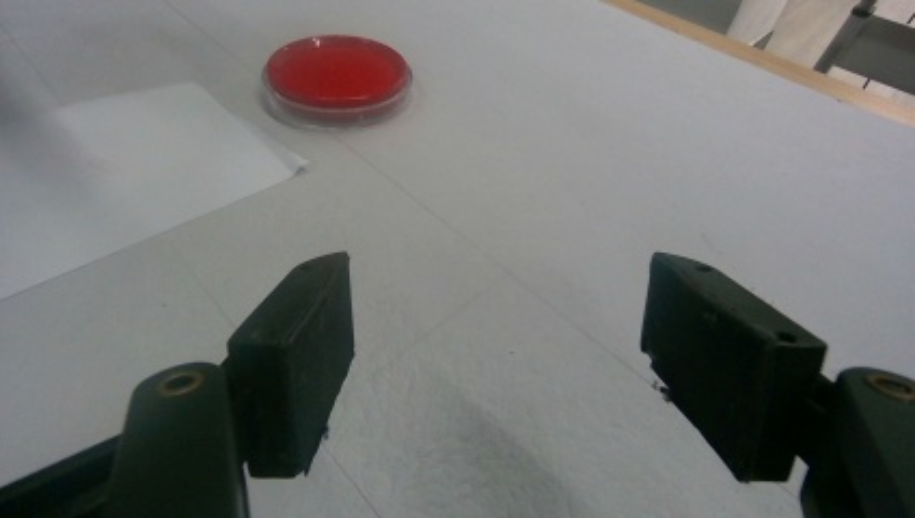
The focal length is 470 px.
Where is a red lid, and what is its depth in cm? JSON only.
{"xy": [329, 72], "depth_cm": 25.5}
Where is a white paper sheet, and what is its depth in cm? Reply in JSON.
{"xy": [126, 165], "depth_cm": 20.8}
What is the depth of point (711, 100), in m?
0.302
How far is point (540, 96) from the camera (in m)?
0.286
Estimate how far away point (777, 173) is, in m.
0.254
